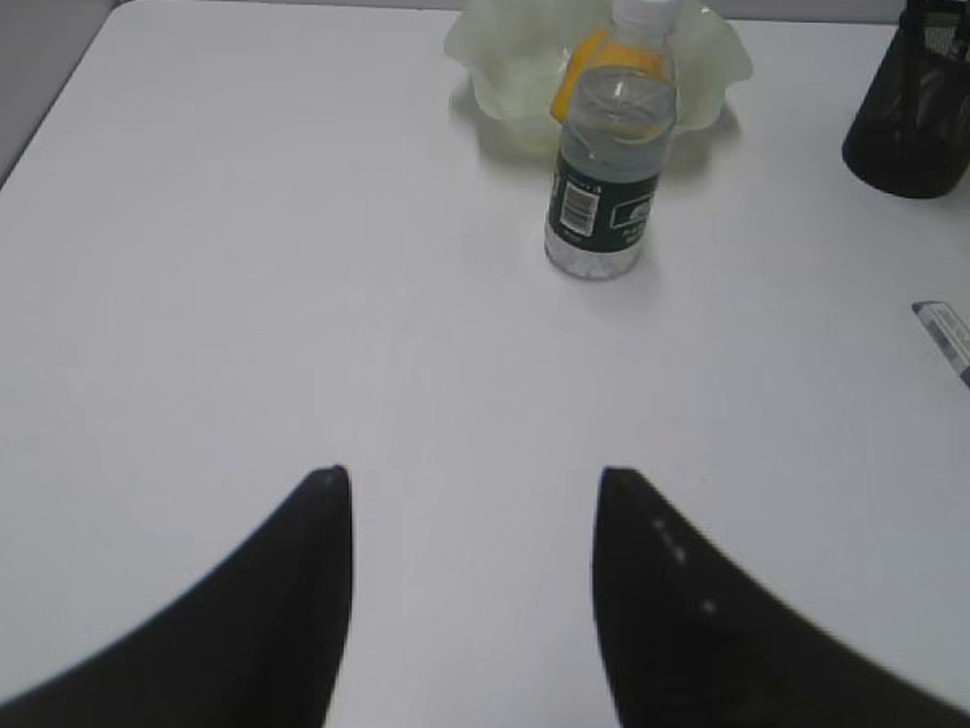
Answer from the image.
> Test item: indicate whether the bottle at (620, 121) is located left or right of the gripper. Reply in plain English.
To center on the bottle at (620, 121), the arm must translate right.
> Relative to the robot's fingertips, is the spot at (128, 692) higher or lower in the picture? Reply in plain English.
In the picture, the spot at (128, 692) appears lower than the robot's fingertips.
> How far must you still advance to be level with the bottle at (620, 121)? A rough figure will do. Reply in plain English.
Projected onto the approach axis, the distance from the fingertips to the bottle at (620, 121) comes to 0.31 meters.
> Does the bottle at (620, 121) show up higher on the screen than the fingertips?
Yes.
